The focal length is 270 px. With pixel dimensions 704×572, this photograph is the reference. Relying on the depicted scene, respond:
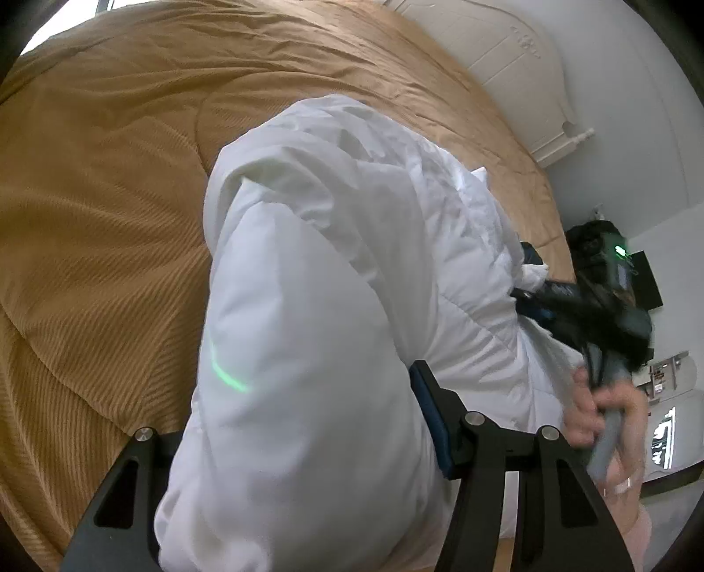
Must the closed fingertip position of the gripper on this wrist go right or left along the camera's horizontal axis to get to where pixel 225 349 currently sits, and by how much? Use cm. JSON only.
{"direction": "left", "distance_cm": 3.3}

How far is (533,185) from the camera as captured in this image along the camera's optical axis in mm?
920

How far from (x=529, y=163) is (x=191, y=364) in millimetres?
1598

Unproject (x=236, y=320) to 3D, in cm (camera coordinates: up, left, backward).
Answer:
(-0.6, 3.1, -7.3)

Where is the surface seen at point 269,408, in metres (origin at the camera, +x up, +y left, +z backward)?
(-0.027, 0.018, -0.061)

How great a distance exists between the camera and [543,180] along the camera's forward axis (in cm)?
120.1

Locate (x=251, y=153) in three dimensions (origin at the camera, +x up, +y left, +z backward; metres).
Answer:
(0.064, 0.041, -0.104)

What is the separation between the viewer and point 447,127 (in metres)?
0.512

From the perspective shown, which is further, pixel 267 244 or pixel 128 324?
pixel 128 324

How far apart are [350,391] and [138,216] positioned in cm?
16.2

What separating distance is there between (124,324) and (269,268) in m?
0.105

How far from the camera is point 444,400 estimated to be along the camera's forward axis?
8.9 centimetres

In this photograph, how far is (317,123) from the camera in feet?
0.459

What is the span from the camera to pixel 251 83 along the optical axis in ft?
0.706

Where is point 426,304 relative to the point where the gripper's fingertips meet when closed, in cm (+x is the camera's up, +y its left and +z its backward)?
(3.1, -4.6, -2.0)

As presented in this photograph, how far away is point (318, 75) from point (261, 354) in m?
0.398

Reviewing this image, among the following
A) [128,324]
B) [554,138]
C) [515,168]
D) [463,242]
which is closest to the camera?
[128,324]

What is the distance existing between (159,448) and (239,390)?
0.141 feet

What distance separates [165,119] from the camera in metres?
0.152

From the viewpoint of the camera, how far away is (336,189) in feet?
0.389

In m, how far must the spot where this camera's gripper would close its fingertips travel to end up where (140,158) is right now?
0.200

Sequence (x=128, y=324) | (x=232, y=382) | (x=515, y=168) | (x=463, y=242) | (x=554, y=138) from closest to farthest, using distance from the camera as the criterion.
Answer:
(x=232, y=382)
(x=128, y=324)
(x=463, y=242)
(x=515, y=168)
(x=554, y=138)

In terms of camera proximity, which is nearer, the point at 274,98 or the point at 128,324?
the point at 128,324

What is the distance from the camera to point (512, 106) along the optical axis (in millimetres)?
1180

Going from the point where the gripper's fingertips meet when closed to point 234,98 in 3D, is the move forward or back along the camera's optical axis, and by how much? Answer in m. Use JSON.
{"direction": "forward", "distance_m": 0.067}

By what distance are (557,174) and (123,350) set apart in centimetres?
242.3

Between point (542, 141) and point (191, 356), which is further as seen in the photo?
point (542, 141)
